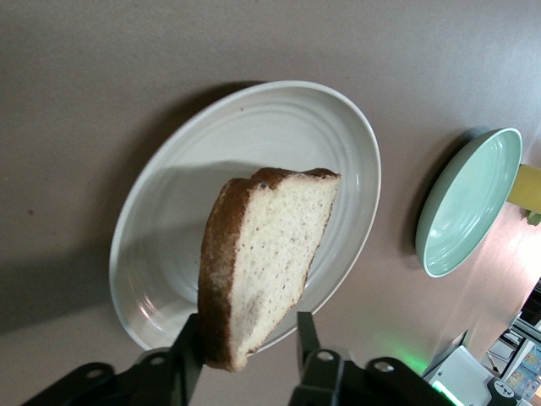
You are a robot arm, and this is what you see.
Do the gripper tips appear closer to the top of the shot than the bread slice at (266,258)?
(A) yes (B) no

B

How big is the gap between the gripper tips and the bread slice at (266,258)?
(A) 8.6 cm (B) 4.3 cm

B

